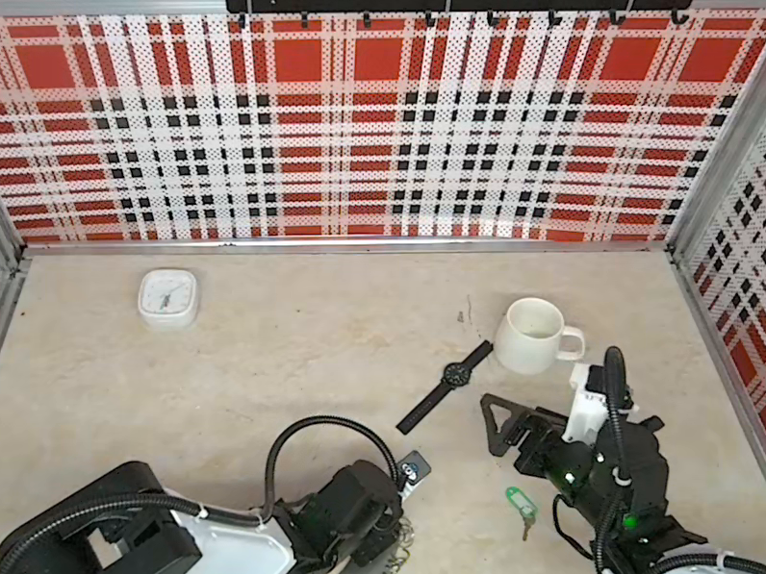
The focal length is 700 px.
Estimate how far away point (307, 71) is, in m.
1.035
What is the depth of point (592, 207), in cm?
124.2
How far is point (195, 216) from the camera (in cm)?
127.5
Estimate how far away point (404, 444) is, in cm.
99.8
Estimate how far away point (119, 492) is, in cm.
51.4
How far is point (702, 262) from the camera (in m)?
1.228
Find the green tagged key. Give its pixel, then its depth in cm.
(523, 504), 93.1 cm
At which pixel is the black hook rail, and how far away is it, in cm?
(432, 3), 91.6 cm
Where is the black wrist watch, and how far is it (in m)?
(455, 375), 1.065 m
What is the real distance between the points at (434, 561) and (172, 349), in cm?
50.4
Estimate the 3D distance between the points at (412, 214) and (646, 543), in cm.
74.6
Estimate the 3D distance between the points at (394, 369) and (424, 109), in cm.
40.8
